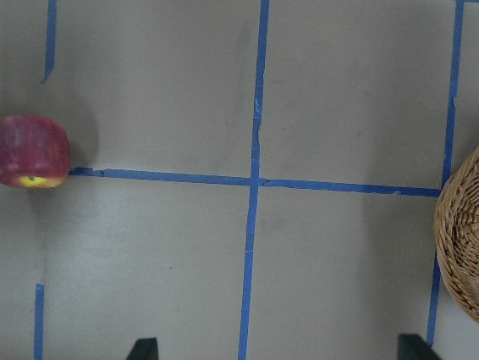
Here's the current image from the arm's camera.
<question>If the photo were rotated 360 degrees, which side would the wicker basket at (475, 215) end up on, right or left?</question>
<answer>right</answer>
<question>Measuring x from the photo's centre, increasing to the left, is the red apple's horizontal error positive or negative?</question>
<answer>positive</answer>
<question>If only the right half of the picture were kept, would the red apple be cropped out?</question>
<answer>yes</answer>
